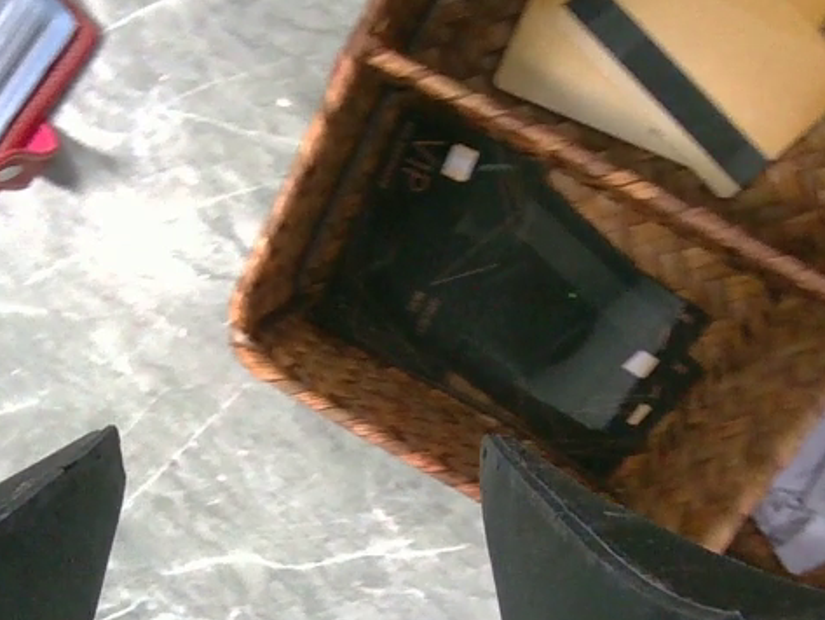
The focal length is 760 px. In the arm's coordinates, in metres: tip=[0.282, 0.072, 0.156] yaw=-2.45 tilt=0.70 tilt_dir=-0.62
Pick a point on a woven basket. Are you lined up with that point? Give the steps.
Woven basket: pixel (822, 224)
Spot straight below the gripper: (391, 334)
Offset right in the image ≈ 0.142 m
Offset up in the image ≈ 0.043 m
Image right, in the arm's axes = (cos(yaw), sin(yaw)) = (cos(-2.45), sin(-2.45)) = (-0.770, -0.638)
Image up, in the arm's axes = (-sin(yaw), cos(yaw)) = (0.638, -0.770)
Move = offset right × image right + offset up × image up = 0.142 × (-0.770, -0.638) + 0.043 × (0.638, -0.770) = (-0.082, -0.124) m
Target = tip + move = (0.282, 0.072) + (-0.082, -0.124) = (0.200, -0.052) m
Length of the move = √((-0.082)² + (-0.124)²) = 0.149 m
Lined up (within 0.02 m)? 0.149 ≥ 0.02, so no
